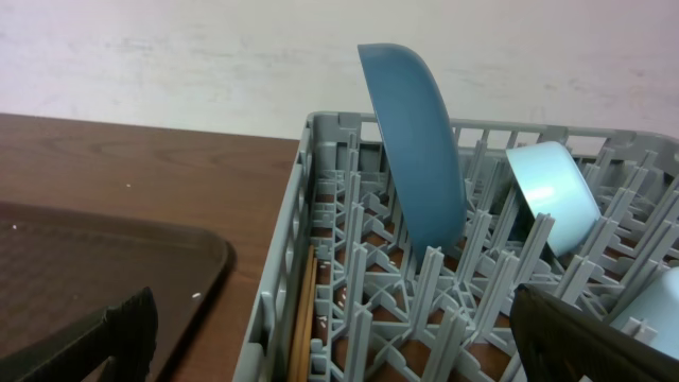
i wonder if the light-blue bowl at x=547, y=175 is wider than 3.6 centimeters Yes.
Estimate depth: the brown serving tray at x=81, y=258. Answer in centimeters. Around 33.0 centimeters.
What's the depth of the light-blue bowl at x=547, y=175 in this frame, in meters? The light-blue bowl at x=547, y=175 sits about 0.311 meters away.
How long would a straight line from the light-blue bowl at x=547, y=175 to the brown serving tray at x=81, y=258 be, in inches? Best guess: 17.6 inches.
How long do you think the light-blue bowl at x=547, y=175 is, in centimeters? Around 9.8 centimeters long.
